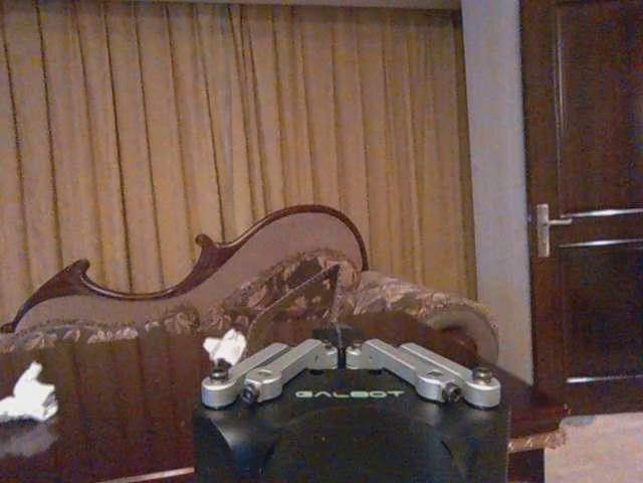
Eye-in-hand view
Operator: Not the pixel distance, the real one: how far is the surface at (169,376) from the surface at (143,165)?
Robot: 2.06 m
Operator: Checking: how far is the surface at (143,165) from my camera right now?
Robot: 2.33 m
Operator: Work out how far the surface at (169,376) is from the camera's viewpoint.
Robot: 0.56 m
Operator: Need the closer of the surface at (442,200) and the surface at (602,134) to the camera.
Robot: the surface at (602,134)
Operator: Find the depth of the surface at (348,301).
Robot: 1.45 m
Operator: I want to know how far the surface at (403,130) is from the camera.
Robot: 2.63 m
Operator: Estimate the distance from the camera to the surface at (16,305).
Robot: 2.25 m
